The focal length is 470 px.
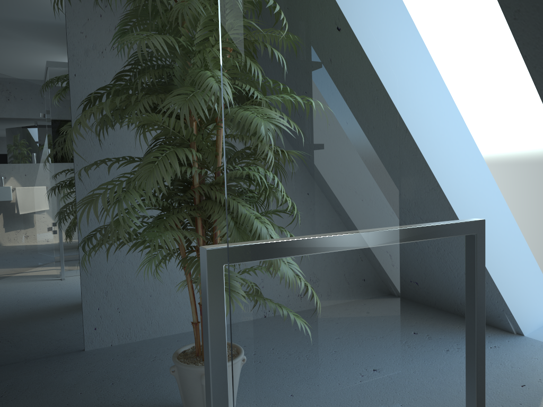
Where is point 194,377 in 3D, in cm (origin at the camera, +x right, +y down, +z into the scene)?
(-29, 66, 177)

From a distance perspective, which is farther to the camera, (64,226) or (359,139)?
(64,226)

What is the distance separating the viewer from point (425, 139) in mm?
783

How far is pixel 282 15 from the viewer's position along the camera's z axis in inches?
25.6

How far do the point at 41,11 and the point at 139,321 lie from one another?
5.90 feet

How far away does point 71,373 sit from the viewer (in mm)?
2361

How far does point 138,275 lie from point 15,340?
2.33ft

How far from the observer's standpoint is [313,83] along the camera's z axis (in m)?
0.68

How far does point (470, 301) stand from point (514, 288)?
122 mm

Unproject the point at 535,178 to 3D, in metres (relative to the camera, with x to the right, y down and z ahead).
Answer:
(0.52, -0.05, 0.92)

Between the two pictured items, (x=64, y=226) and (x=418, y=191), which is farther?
(x=64, y=226)

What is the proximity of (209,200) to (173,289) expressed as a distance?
1.32 m

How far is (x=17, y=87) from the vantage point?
8.08ft

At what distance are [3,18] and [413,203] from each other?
2493mm

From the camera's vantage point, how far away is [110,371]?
2.37m

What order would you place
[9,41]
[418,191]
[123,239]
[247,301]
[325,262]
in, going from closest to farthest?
[247,301] < [325,262] < [418,191] < [123,239] < [9,41]

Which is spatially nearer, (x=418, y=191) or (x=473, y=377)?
(x=418, y=191)

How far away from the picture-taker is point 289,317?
0.68 metres

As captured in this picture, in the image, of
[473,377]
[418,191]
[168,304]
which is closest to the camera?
[418,191]

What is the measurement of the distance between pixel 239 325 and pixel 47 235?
225 cm

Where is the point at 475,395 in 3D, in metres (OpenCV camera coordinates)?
(0.38, 0.35, 0.87)

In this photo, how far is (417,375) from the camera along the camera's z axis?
798mm

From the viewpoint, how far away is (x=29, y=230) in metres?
2.52
